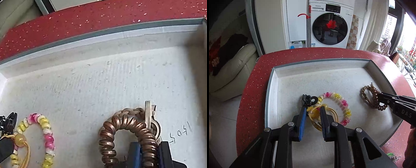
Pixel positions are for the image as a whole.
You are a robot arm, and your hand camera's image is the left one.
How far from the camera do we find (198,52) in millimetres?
169

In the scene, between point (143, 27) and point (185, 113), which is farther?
point (143, 27)

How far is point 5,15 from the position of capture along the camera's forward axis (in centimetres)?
74.2

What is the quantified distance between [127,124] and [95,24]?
181 millimetres

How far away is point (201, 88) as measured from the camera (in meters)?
0.15

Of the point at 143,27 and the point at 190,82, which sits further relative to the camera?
the point at 143,27

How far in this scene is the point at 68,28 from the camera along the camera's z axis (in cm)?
29.3

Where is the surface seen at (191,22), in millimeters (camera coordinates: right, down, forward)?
(81, -61, 158)

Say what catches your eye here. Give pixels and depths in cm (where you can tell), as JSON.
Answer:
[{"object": "metal clip", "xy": [149, 109], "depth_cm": 14.0}, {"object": "brown spiral hair tie", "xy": [147, 161]}, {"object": "pink-and-yellow spiral band", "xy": [46, 137]}, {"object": "braided brown tie", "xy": [127, 112]}, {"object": "white tray", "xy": [103, 30], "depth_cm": 18.9}]

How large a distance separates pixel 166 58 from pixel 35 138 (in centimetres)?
15.6

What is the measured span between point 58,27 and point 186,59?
22.2 cm

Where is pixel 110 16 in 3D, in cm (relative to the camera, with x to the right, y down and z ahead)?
(0.8, -10.2, 27.0)

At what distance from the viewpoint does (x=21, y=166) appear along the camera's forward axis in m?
0.16

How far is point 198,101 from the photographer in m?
0.14

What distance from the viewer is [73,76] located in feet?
0.69

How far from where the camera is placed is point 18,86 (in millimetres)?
246

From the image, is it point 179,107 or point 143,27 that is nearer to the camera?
point 179,107

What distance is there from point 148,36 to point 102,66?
58 mm
